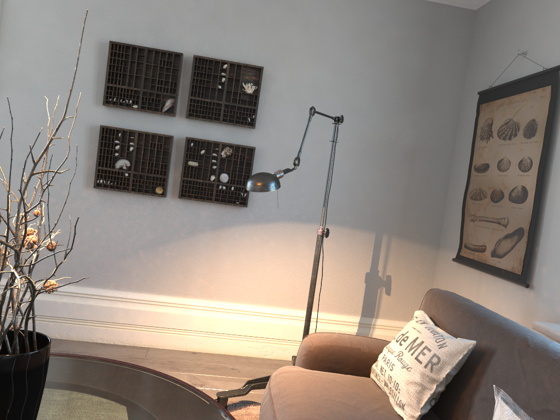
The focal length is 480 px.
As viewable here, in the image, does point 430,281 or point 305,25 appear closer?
point 305,25

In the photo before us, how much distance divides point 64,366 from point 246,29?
2.44 m

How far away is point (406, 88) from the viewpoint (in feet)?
11.3

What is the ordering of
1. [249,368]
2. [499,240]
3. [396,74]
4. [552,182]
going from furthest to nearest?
1. [396,74]
2. [249,368]
3. [499,240]
4. [552,182]

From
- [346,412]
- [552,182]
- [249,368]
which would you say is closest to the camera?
[346,412]

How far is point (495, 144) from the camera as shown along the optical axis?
9.58 feet

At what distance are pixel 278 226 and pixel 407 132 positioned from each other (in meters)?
1.14

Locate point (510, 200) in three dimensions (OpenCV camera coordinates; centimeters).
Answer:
(128, -4, 270)

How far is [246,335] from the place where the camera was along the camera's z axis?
11.1 feet

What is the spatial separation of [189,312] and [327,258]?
1034mm

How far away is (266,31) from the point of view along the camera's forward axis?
10.9ft

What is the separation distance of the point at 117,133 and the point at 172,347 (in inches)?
58.7

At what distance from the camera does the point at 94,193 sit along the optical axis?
323 centimetres

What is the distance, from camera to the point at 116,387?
1.58 metres

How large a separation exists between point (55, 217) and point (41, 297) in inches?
21.1

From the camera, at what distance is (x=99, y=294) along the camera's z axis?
3253 millimetres

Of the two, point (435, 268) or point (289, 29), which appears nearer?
point (289, 29)

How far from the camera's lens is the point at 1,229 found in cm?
318

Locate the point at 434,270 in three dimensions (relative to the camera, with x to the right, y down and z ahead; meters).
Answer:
(1.13, 0.47, 3.56)

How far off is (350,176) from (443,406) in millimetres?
1845

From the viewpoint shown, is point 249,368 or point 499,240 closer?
point 499,240

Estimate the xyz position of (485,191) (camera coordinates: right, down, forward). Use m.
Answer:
(1.25, -0.10, 2.96)

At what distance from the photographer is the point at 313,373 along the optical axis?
81.7 inches
